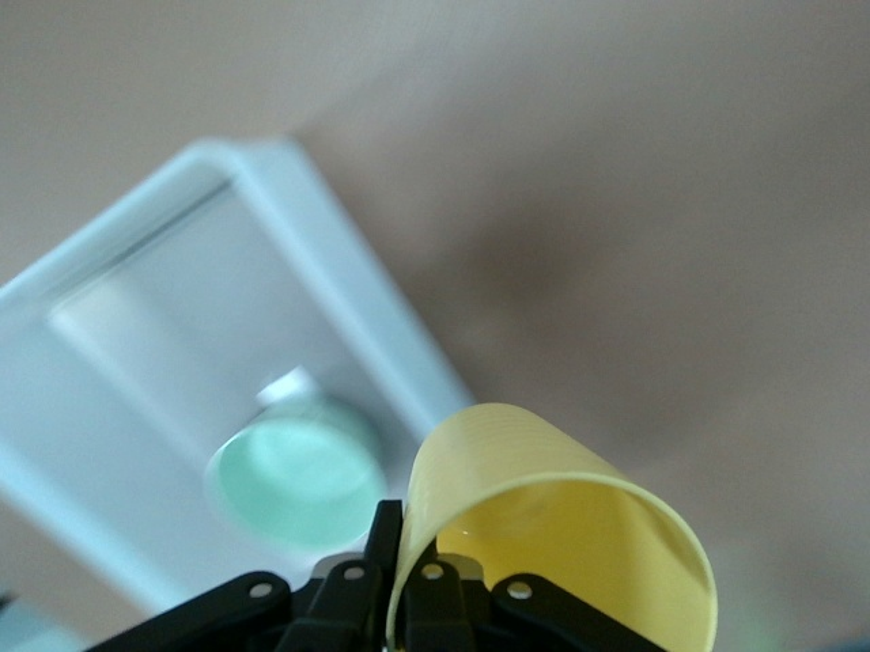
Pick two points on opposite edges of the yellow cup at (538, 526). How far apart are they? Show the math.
Actual size ≈ 7.4 cm
Endpoints: (403, 525), (689, 528)
Size in the image = √((689 − 403)² + (528 − 525)²) = 286 px
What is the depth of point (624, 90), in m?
0.281
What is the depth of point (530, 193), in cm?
31.0
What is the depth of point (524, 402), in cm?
37.5
